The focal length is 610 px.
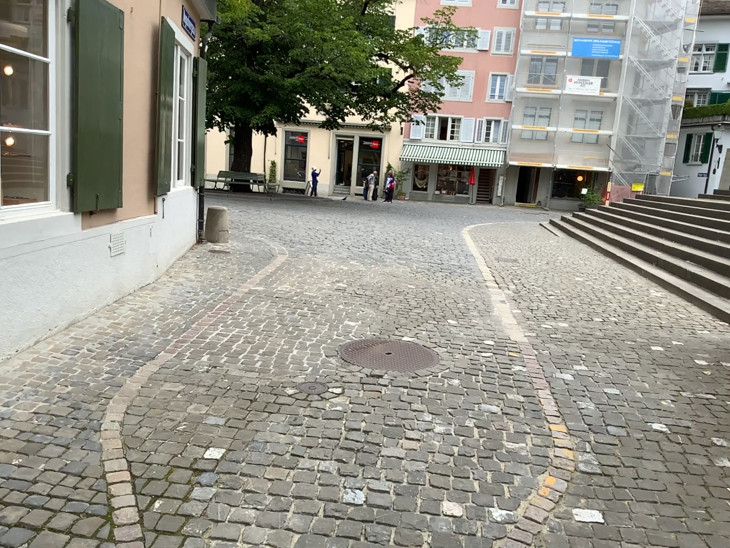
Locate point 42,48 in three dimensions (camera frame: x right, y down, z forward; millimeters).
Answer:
(-2021, -1441, 3881)

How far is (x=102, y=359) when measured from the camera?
12.1 feet

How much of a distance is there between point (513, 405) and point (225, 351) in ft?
6.24

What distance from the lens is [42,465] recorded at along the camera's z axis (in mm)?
2520

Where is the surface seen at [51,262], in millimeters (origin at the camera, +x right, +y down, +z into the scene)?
(-1957, -74, 3863)

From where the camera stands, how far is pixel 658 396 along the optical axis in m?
3.88

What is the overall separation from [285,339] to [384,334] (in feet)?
2.68

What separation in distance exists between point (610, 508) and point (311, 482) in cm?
126

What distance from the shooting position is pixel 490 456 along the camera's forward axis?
2916 millimetres

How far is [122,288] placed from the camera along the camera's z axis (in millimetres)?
4844

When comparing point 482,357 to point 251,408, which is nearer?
point 251,408

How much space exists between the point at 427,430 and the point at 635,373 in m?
1.97

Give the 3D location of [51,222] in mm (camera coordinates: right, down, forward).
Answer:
(-1947, -326, 3842)

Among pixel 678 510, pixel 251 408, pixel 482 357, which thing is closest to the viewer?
pixel 678 510

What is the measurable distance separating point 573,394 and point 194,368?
238 centimetres

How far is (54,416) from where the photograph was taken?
2.94 m

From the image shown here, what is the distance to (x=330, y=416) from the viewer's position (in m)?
3.22

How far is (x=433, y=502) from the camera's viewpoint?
8.14ft

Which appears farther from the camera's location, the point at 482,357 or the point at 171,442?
the point at 482,357

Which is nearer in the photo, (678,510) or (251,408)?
(678,510)

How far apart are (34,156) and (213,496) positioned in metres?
2.70

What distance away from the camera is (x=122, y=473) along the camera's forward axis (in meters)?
2.52

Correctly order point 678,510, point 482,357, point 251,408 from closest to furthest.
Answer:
1. point 678,510
2. point 251,408
3. point 482,357
